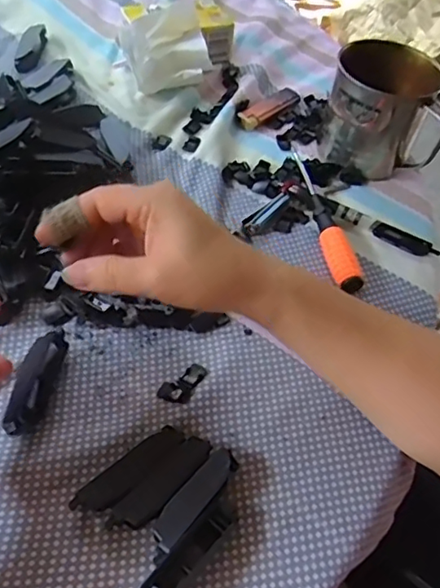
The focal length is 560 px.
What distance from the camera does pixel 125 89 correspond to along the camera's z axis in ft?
1.92

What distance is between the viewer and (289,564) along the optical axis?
314mm

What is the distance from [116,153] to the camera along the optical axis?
0.50 meters

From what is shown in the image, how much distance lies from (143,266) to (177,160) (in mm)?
251

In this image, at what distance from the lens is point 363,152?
521mm

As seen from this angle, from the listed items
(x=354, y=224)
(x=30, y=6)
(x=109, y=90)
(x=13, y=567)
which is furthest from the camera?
(x=30, y=6)

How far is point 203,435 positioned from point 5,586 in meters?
0.14

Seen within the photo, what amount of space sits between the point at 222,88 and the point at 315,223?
22.1 cm

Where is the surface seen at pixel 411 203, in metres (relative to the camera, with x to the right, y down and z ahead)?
(0.181, -0.085, 0.540)

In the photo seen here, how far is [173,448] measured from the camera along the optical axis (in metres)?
0.34

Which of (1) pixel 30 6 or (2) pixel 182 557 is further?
(1) pixel 30 6

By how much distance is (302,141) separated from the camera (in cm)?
56.8

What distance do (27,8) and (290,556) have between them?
0.65 metres

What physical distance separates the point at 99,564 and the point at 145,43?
456mm

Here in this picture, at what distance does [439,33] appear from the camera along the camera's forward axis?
2347mm

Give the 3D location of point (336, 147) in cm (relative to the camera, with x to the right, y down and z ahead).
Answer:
(10.8, -13.6, 53.2)

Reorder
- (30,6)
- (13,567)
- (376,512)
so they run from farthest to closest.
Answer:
(30,6), (376,512), (13,567)

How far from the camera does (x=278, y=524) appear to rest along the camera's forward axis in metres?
0.33

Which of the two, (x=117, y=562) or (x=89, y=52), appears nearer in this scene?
(x=117, y=562)

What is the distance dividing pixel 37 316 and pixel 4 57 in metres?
0.34

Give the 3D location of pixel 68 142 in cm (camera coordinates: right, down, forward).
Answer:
(-12.5, -12.4, 46.9)

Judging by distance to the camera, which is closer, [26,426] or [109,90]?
[26,426]

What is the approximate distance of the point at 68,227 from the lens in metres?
0.31
